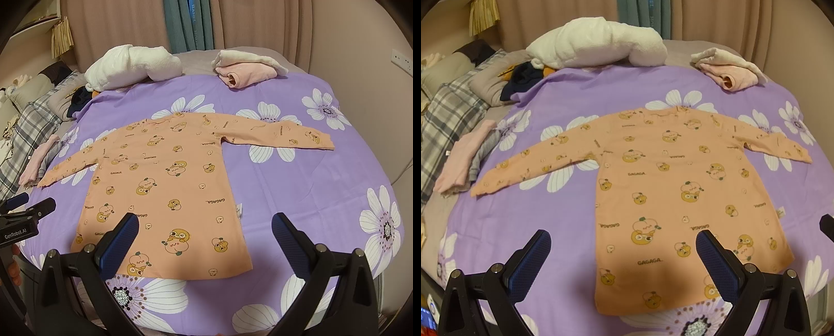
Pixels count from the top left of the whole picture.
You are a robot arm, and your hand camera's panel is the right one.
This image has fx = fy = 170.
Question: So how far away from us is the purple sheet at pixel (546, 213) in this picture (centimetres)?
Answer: 28.8 cm

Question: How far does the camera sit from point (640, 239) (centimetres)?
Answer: 24.8 cm

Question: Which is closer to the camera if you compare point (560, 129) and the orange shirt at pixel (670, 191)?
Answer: the orange shirt at pixel (670, 191)

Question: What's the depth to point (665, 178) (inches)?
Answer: 12.5 in

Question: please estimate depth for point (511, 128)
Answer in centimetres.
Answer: 49.1 cm

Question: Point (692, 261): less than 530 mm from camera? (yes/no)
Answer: yes

